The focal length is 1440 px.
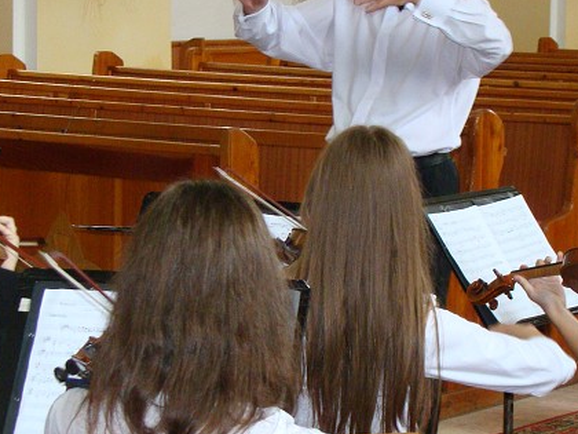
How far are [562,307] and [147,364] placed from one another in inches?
46.4

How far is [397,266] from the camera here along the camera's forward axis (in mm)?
2214

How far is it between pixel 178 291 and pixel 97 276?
75 centimetres

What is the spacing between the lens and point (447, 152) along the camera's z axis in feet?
12.7

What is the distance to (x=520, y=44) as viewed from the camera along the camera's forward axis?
11.8m

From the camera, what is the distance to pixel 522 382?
2.33m

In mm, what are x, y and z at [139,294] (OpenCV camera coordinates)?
(-172, 89, 1672)

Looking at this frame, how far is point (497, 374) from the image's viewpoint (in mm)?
2327

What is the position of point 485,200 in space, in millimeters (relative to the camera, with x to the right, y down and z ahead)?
(386, -33, 2835)

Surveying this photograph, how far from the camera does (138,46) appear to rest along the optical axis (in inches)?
360

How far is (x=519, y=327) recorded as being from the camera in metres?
2.44

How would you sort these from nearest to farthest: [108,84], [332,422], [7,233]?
[332,422], [7,233], [108,84]

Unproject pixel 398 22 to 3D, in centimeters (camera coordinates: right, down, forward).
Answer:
(29, -51, 382)

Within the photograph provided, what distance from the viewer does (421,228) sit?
2265 mm

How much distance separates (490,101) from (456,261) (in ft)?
10.9

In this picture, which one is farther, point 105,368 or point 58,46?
point 58,46

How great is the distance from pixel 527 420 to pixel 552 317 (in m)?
2.36

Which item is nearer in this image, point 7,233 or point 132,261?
point 132,261

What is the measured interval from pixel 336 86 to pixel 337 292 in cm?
182

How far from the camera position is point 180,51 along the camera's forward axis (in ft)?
33.2

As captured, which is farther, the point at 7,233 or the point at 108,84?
the point at 108,84

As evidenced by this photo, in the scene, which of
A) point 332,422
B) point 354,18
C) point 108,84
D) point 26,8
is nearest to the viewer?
point 332,422

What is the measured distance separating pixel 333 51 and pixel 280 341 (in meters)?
2.34
